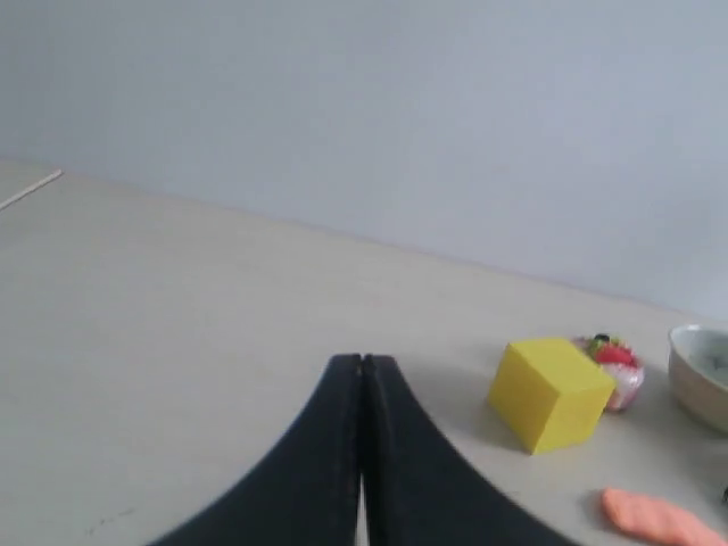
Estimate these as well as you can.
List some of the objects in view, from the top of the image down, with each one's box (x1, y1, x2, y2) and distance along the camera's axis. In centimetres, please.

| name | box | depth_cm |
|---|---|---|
| white bowl | [669, 325, 728, 433] | 56.0 |
| red and pink toy | [577, 333, 645, 412] | 48.5 |
| yellow block | [488, 338, 614, 454] | 40.3 |
| orange-pink object | [602, 488, 728, 546] | 37.8 |

